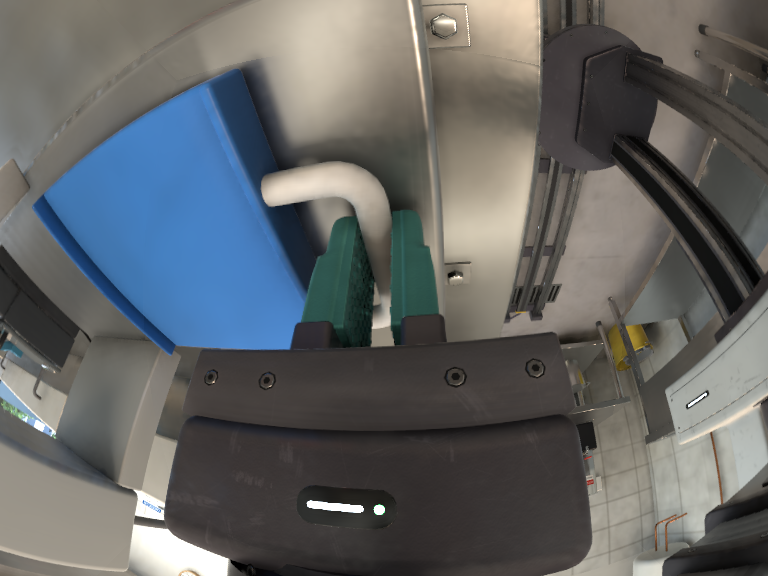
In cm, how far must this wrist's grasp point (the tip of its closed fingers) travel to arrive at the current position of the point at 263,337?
11.2

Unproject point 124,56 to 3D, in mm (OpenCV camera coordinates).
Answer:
(-151, -134, 94)

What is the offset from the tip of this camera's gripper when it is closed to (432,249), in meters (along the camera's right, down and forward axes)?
(0.023, -0.001, 0.010)

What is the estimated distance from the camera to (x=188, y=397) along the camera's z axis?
6.6cm

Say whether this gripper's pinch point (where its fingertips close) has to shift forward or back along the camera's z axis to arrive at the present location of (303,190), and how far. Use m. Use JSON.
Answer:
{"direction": "back", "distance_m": 0.036}

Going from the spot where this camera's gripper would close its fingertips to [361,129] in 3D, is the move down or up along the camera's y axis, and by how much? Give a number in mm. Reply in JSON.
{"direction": "up", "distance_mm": 39}

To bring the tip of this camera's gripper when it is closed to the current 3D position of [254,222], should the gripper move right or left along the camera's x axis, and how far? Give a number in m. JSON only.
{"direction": "left", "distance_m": 0.053}

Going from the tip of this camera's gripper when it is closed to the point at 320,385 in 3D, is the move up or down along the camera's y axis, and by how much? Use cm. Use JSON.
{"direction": "down", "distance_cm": 3.9}

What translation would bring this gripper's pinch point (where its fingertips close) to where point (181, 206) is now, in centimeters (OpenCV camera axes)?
(-8.8, -1.8, -2.0)

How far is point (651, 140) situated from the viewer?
2.557 ft

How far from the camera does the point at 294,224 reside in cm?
12.1

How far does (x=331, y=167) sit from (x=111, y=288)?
0.644 feet

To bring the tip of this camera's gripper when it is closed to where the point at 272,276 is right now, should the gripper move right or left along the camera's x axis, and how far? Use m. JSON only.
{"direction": "left", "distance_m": 0.054}

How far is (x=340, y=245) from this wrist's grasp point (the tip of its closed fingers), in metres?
0.029

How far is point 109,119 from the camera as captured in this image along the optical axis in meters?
0.084

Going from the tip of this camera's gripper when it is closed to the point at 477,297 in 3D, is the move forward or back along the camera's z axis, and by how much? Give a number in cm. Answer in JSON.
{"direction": "forward", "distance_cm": 11.4}

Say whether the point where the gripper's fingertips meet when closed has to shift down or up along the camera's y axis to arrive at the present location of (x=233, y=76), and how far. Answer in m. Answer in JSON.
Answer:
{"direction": "up", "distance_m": 0.050}

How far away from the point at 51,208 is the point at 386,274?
0.705ft

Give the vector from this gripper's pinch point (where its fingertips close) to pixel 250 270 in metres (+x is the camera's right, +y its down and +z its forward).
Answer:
(-0.065, 0.008, 0.010)

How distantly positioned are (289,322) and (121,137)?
5.27 inches
